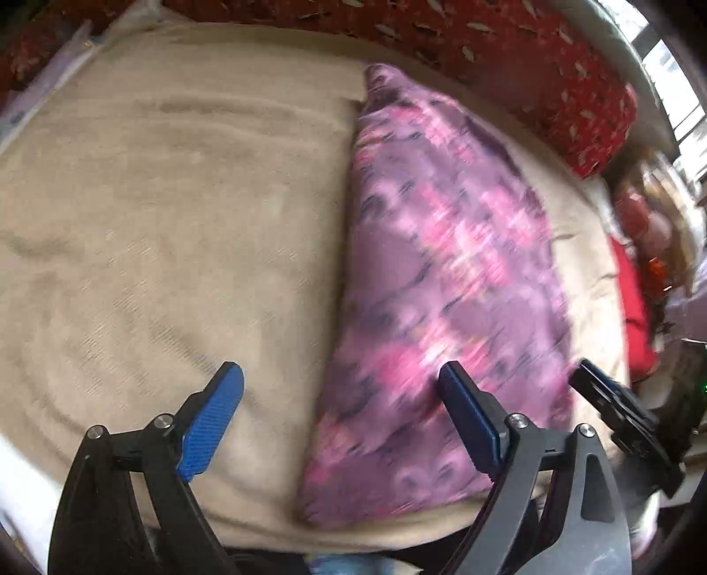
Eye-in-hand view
### In this image, which is closer: the spot at pixel (271,513) or the spot at pixel (131,178)?
the spot at pixel (271,513)

### Give me the depth of the spot at pixel (332,287). No need to be exact.
roughly 16 cm

### How far is the spot at pixel (236,147) from where the picture was taken? No need to be exact.
roughly 17 cm

### Depth to the spot at pixel (382,119), please. No need to be exact.
roughly 17 cm

### How far off is the spot at pixel (205,425) from whoever took this picture? No need to be exact.
roughly 7 cm

### depth of the spot at pixel (375,437)
No need to be exact.
roughly 11 cm

